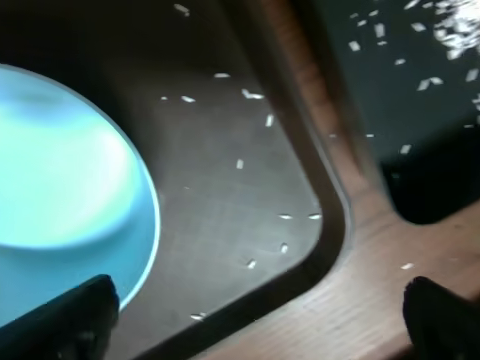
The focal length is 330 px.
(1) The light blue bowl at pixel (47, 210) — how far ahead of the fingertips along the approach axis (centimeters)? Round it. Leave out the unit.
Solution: 8
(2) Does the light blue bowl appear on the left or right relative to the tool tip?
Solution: left
